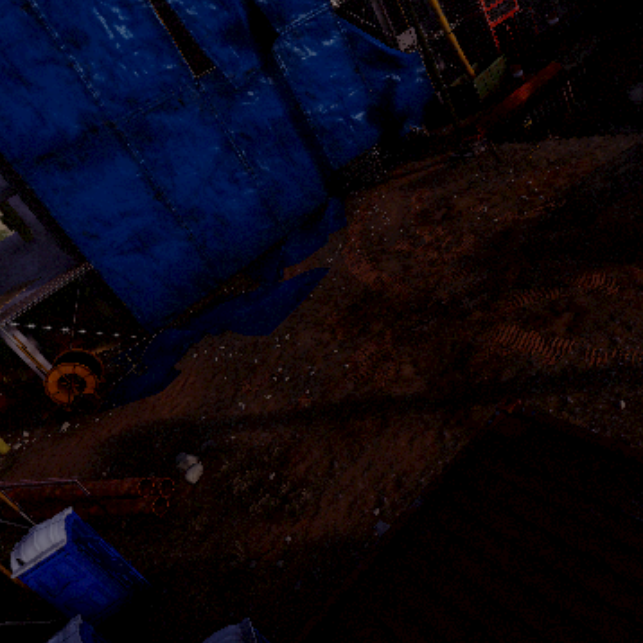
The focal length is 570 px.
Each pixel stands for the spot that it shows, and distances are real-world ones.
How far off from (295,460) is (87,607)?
5248mm

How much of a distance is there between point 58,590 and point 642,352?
1308 centimetres

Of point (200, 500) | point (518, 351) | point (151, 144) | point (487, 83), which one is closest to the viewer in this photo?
point (518, 351)

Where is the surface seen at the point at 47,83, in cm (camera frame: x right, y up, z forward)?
(-1016, 901, 2228)

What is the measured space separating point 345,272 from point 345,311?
2.87 m

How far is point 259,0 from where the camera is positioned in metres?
25.5

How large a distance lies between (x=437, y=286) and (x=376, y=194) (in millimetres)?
10374

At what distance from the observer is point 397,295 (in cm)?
1850

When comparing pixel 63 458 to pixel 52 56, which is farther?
pixel 52 56

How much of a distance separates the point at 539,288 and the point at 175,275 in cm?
1655

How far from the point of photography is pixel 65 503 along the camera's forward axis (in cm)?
1700

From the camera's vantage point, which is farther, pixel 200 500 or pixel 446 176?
pixel 446 176

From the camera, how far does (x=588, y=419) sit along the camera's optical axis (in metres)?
10.8

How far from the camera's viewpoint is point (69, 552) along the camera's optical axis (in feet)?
41.5

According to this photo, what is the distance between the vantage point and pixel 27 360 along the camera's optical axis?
83.9 ft

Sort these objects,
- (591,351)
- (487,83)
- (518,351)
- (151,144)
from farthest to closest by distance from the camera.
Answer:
1. (487,83)
2. (151,144)
3. (518,351)
4. (591,351)

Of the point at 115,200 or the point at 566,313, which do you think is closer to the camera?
the point at 566,313

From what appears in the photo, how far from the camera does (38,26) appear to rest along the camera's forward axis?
2175 cm

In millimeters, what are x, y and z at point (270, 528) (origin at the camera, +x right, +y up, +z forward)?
(-1034, -4494, 13032)

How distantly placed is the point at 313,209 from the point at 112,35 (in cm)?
1131

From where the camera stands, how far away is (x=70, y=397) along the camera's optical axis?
22.7 m

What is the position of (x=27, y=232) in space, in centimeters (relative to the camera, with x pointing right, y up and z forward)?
(-1920, 602, 4005)

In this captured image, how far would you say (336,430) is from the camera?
1454 centimetres
